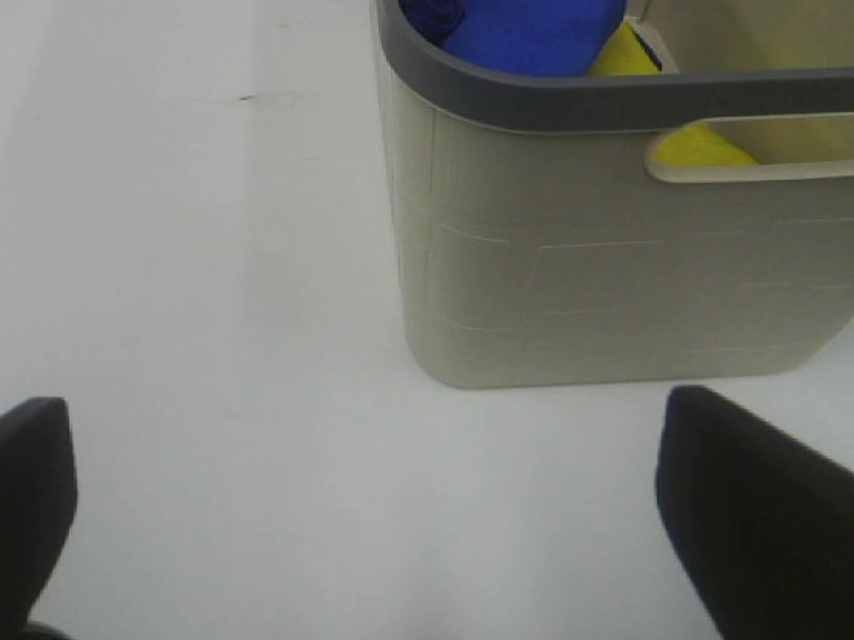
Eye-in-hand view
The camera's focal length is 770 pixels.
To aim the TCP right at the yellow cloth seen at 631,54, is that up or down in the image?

Up.

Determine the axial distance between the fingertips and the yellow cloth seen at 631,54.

~399 mm.

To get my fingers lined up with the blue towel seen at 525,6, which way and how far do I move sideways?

100 mm right.

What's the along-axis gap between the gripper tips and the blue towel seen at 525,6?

~356 mm.

